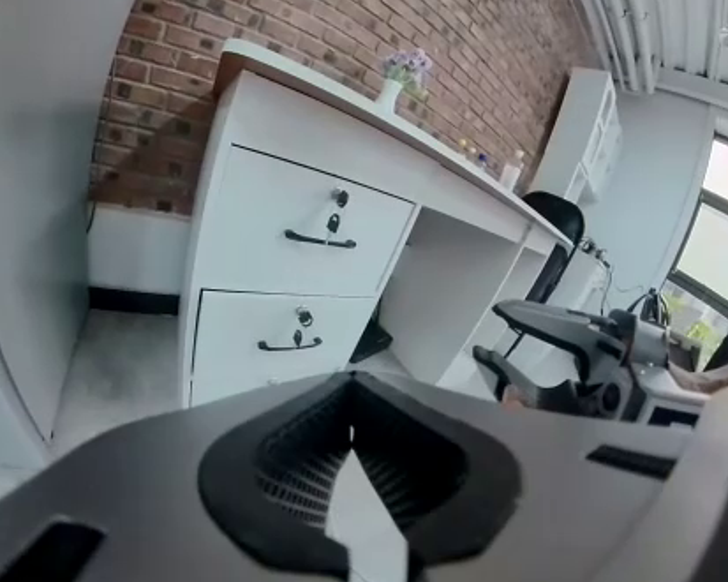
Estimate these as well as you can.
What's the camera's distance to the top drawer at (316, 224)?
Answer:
13.6 in.
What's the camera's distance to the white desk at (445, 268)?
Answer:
38.1 in.
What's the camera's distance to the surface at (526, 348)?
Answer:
60.7 in.
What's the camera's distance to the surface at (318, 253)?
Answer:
14.8 in.
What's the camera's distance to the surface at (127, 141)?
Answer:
19.3 in.
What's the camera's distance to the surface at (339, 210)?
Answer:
13.9 in.
